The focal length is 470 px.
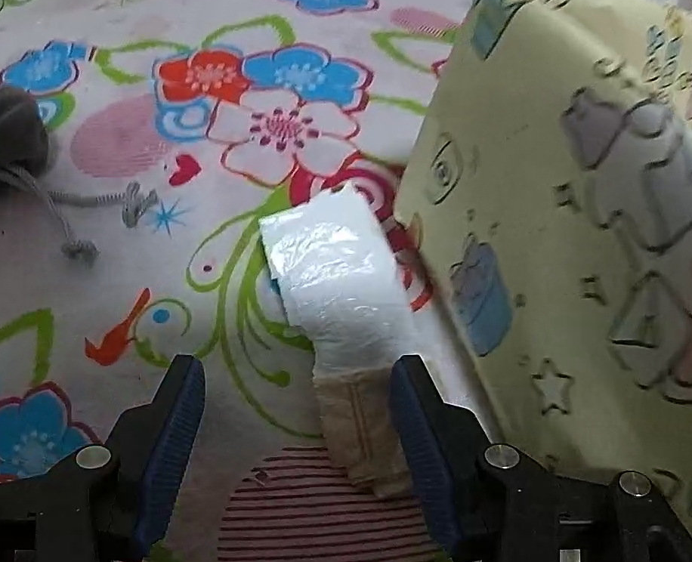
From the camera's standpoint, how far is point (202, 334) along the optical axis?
139 millimetres

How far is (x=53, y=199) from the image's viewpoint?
16.4 cm

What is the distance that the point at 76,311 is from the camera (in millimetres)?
137

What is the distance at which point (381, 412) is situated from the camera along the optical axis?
12.1 cm

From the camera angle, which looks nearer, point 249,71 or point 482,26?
point 482,26

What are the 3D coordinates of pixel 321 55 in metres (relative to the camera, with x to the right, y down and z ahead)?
(-0.012, -0.131, 0.248)

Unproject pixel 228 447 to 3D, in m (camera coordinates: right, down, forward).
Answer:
(-0.031, 0.046, 0.119)

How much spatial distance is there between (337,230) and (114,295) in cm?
7.8

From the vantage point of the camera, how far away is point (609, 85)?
0.063m

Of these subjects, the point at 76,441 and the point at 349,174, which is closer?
the point at 76,441

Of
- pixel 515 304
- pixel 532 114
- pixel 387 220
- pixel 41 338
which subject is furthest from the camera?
pixel 387 220

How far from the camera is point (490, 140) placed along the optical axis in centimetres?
9.8

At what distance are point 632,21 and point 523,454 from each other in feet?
0.414

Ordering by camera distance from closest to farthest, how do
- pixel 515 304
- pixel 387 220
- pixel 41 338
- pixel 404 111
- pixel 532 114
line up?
pixel 532 114, pixel 515 304, pixel 41 338, pixel 387 220, pixel 404 111

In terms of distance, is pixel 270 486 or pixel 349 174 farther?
pixel 349 174

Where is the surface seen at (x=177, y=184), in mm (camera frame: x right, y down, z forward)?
(-67, -38, 175)

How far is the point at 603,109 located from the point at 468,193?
0.049 m

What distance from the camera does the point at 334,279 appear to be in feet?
0.457

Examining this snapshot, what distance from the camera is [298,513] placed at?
0.110 m

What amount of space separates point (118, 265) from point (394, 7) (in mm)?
282

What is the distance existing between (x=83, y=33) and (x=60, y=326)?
25.1 cm

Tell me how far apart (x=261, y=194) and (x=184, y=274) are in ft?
0.149

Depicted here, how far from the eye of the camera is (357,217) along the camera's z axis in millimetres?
149
